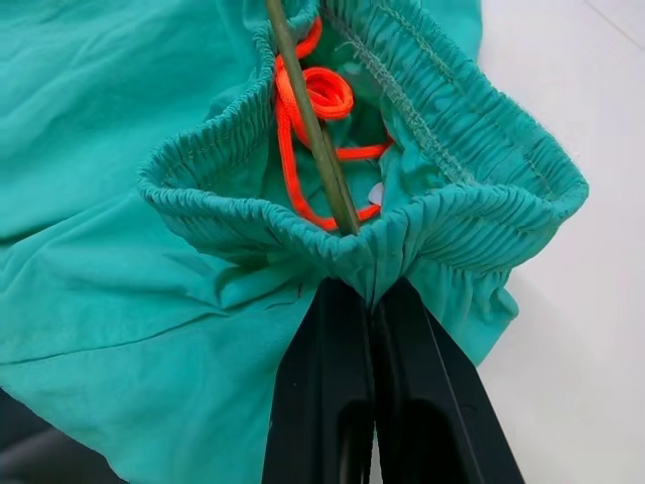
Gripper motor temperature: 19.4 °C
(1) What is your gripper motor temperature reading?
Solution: 19.4 °C
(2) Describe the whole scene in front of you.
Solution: A green cloth garment with a gathered elastic waistband lies spread over a pale, smooth surface. My black gripper jaws are closed at the edge of the waistband, and a bright orange cord is coiled and looped inside the opening. A thin, brownish-green stick-like object runs from the top of the view down to the waistband near the jaws.
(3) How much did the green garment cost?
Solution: I can't tell from the photo.
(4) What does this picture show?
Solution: It shows black gripper jaws at the elastic waistband of a green garment, with an orange cord and a thin stick-like object in the opening.
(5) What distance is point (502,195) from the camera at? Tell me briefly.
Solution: 7.5 centimeters from the camera.
